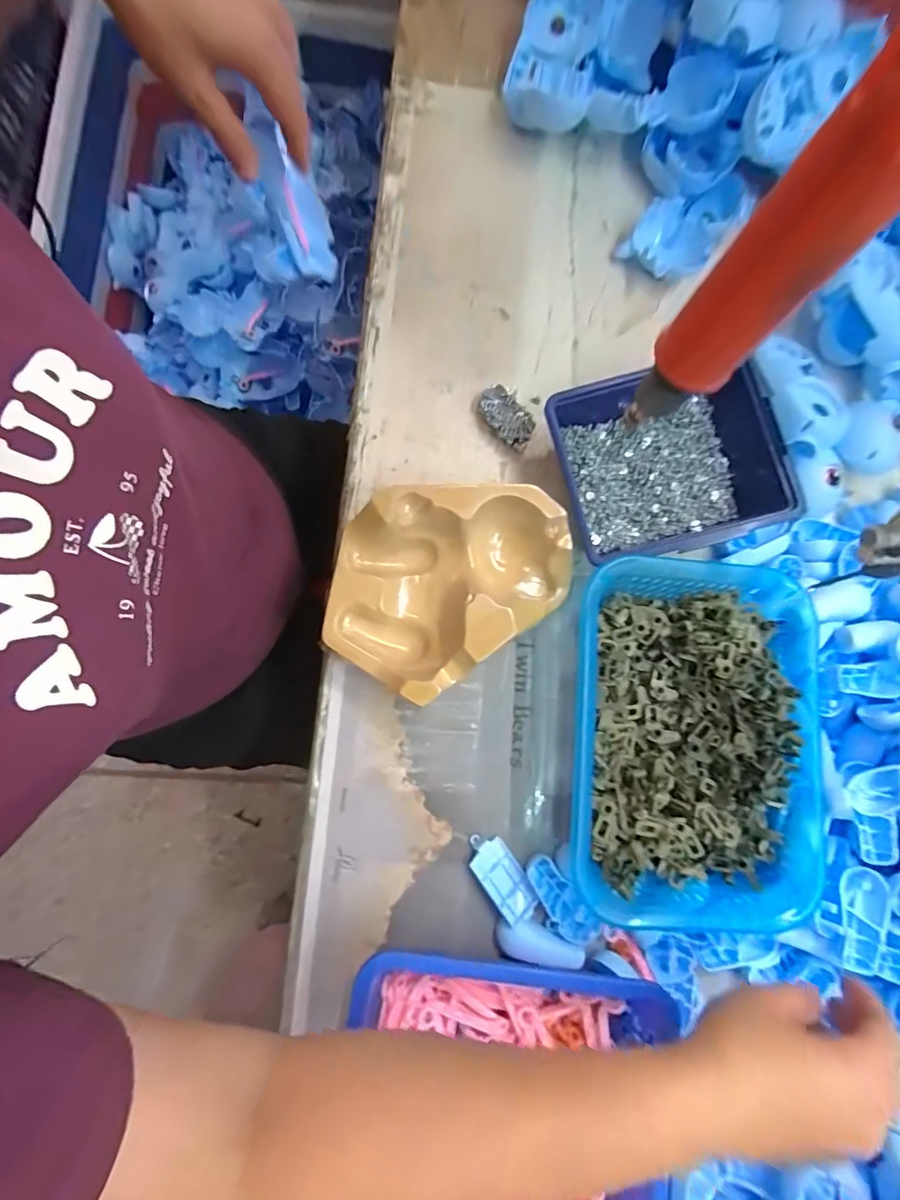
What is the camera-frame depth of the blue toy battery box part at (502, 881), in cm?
37.0
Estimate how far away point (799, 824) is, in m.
0.343
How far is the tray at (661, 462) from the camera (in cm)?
39.1
